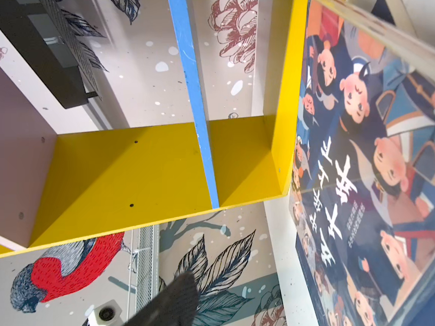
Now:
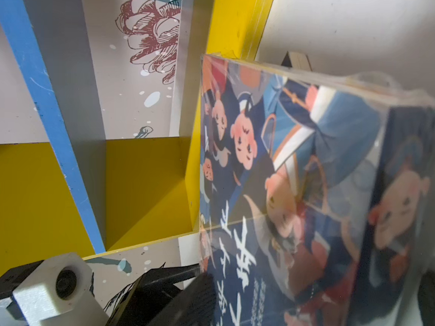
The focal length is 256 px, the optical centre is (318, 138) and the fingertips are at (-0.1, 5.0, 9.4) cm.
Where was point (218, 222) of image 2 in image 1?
[318, 148]
